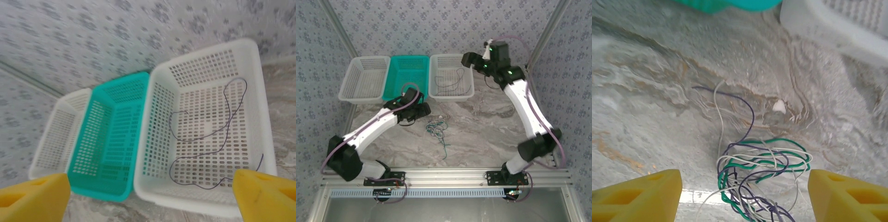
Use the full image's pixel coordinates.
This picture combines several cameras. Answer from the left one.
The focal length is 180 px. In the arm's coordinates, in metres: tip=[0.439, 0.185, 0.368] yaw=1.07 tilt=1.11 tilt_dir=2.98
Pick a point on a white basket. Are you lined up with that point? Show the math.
White basket: at (203, 206)
Spot straight below the gripper: (252, 210)
Gap right in the picture ≈ -0.059 m
Gap up in the picture ≈ 0.003 m
Picture right, in the arm's axes = (cos(yaw), sin(yaw)) = (cos(1.07), sin(1.07)) = (0.480, 0.877)
Picture up, in the arm's axes = (-sin(yaw), cos(yaw)) = (-0.877, 0.480)
Move = gap right · picture right + gap up · picture up = -0.059 · (0.480, 0.877) + 0.003 · (-0.877, 0.480) = (-0.031, -0.050) m
Target = tip + move = (0.439, 0.185) + (-0.031, -0.050) = (0.408, 0.135) m
Distance to move = √((-0.031)² + (-0.050)²) = 0.059 m
Lined up (within 0.02 m)? 0.059 ≥ 0.02, so no
